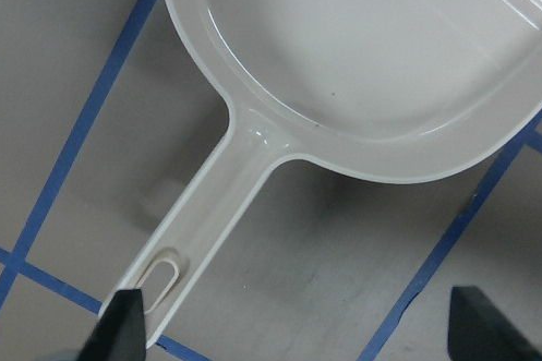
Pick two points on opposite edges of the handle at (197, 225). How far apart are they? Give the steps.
True size ≈ 2.9 cm
Edge pixels: (172, 208), (221, 243)
Size in the image = √((221 - 172)² + (243 - 208)²) = 60 px
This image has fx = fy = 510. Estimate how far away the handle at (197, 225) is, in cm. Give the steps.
Distance from the camera = focal length · true size / size in the image = 510 · 2.9 / 60 = 24.6 cm
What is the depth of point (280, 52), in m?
0.303
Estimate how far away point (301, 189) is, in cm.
32.4
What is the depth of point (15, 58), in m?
0.312
